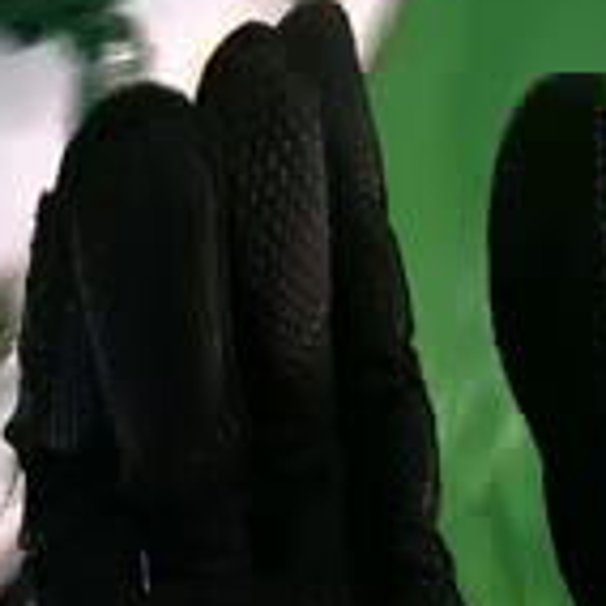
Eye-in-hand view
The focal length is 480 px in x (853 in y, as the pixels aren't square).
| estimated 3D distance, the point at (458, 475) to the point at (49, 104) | 1.33 m |
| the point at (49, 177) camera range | 0.18 m |
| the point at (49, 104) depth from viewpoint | 0.16 m |
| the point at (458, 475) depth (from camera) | 1.35 m |
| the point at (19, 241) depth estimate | 0.18 m |
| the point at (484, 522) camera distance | 1.37 m |
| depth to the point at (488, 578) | 1.40 m |
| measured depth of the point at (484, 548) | 1.38 m |
